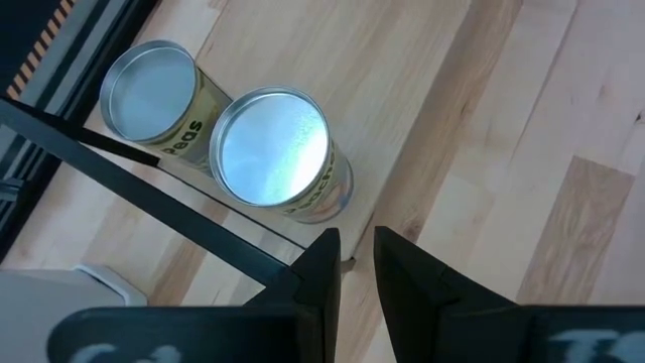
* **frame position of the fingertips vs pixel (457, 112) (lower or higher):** lower
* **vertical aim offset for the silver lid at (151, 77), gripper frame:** up by 5.0 cm
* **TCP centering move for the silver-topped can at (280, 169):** left by 3.4 cm / up by 0.4 cm
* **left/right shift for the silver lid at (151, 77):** left by 12.1 cm
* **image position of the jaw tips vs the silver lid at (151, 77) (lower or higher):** lower
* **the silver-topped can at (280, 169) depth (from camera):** 17.2 cm
